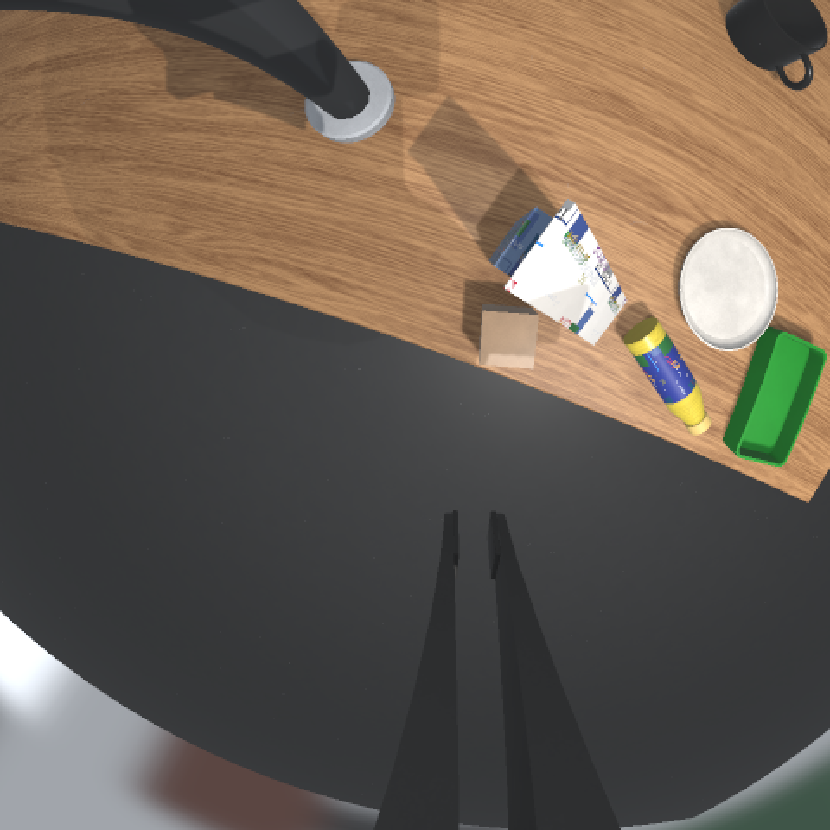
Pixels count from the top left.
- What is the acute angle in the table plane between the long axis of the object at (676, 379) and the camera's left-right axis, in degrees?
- 46°
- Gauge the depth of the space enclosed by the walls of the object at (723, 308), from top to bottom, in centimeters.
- 1 centimeter
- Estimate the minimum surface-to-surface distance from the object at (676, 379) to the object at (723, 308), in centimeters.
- 3 centimeters
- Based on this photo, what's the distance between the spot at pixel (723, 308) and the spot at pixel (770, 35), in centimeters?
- 32 centimeters
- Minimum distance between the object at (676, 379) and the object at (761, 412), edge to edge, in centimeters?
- 5 centimeters
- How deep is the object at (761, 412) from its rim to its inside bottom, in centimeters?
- 3 centimeters
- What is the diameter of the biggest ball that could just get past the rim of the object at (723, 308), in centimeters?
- 13 centimeters
